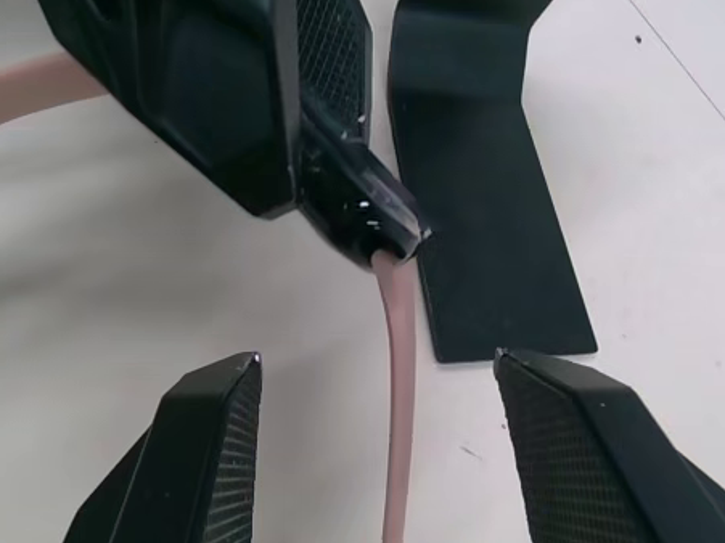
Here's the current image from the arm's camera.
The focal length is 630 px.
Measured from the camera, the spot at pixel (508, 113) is 22 centimetres away.
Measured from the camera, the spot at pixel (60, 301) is 14 centimetres away.
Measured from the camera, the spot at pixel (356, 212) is 7 centimetres away.
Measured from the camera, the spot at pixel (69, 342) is 14 centimetres away.
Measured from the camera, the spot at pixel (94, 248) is 15 centimetres away.
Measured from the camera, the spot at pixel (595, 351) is 19 centimetres away.
